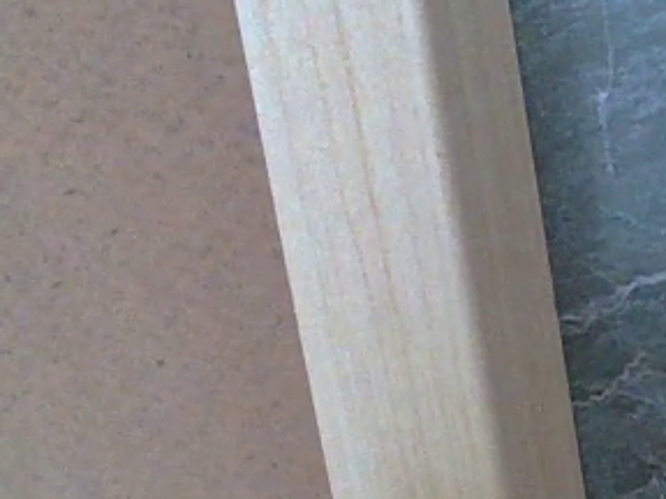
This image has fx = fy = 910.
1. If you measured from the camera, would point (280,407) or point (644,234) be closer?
Point (644,234), it seems.
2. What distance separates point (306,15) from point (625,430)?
approx 5.7 cm
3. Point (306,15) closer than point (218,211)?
Yes
